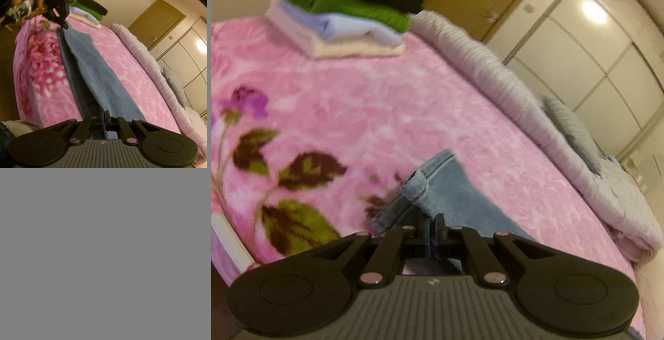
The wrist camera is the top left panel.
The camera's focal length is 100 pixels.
**Is the separation between the grey pillow at (x=174, y=85) and the camera under 1 metre?
a: No
b: Yes**
b

**What's the range from the camera to pixel (x=141, y=11)?
a: 1.524 metres
b: 2.882 metres**
a

**farther from camera: pixel (x=136, y=21) or pixel (x=124, y=80)?
a: pixel (x=124, y=80)
b: pixel (x=136, y=21)**
b

